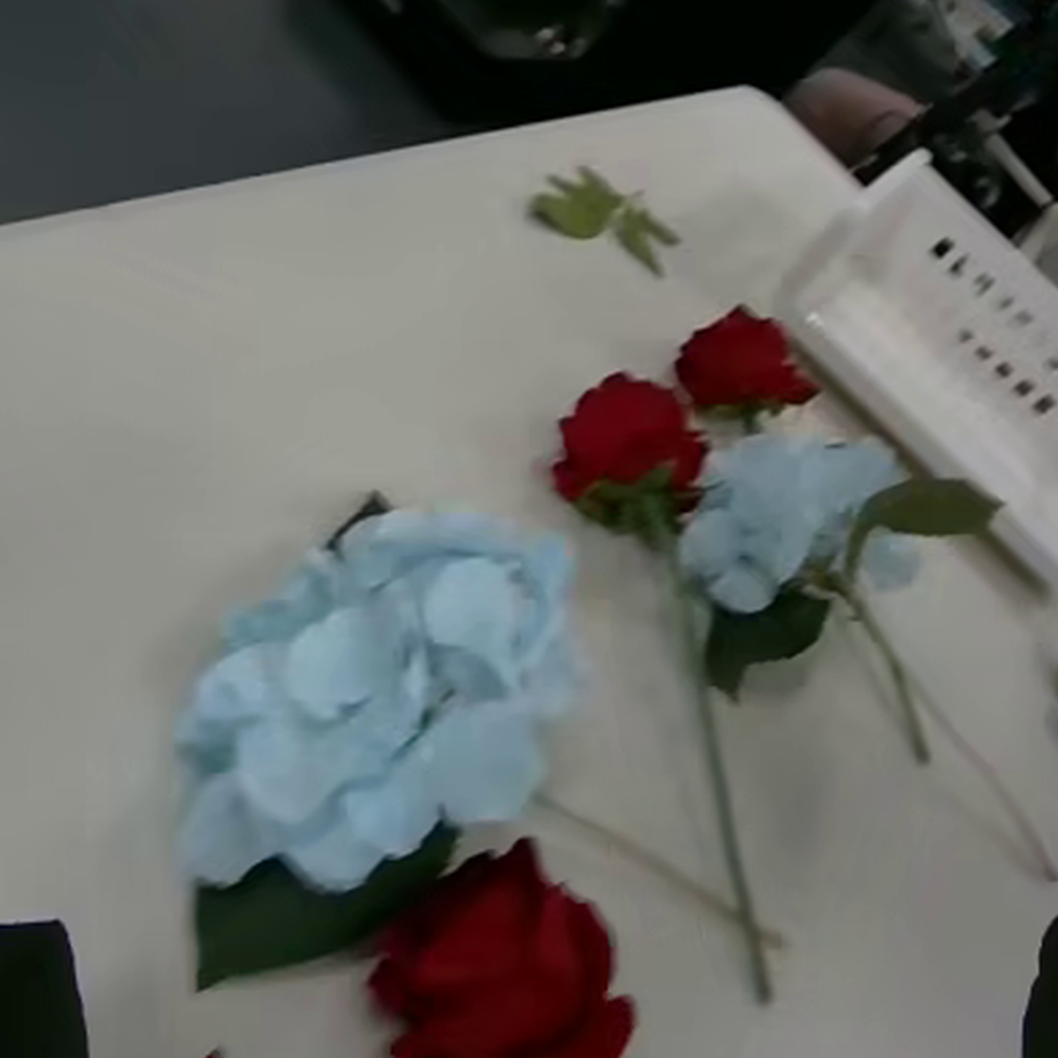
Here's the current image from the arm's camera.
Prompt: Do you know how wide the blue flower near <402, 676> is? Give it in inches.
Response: About 5.4 in

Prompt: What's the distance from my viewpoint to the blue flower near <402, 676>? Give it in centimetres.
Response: About 36.1 cm

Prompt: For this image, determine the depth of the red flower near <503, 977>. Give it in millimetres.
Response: About 336 mm

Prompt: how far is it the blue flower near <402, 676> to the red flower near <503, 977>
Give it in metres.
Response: About 0.100 m

